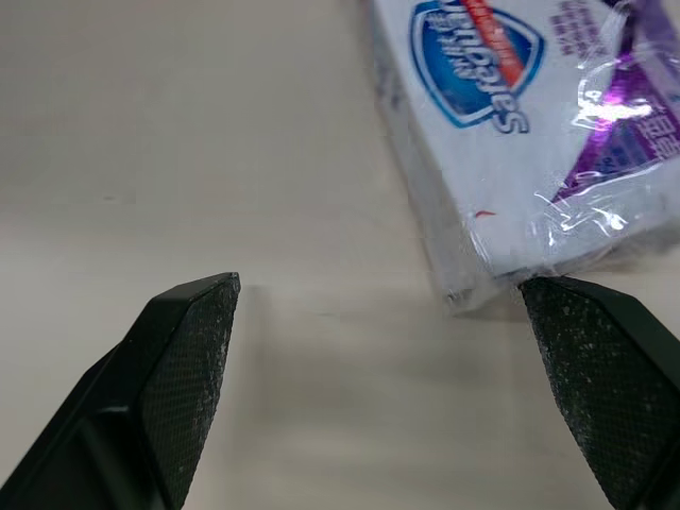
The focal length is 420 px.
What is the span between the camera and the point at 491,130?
9.6 cm

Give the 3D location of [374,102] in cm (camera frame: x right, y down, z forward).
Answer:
(1.0, -4.7, 12.6)

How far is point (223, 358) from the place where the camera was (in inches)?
3.48

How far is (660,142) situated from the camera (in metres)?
0.091

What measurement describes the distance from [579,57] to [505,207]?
44mm

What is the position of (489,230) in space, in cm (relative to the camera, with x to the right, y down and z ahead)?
(3.2, -0.6, 8.9)

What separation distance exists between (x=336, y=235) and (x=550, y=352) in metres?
0.061

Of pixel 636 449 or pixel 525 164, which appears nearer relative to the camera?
pixel 636 449

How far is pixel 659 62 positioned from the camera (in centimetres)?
9.7

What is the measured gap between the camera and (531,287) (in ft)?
0.287

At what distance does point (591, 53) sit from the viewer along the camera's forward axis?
9.9 centimetres

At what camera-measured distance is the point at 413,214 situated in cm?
11.7

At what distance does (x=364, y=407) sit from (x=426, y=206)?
0.054m

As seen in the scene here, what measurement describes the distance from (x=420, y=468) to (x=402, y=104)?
0.300 feet

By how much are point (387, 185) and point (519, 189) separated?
3.9 centimetres

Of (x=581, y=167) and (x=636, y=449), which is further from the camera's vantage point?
(x=581, y=167)

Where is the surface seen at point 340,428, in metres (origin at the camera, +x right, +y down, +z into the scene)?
(0.000, 0.042, 0.102)

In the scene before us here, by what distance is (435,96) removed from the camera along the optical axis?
0.332ft

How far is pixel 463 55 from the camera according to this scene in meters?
0.102

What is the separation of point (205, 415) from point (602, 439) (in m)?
0.071
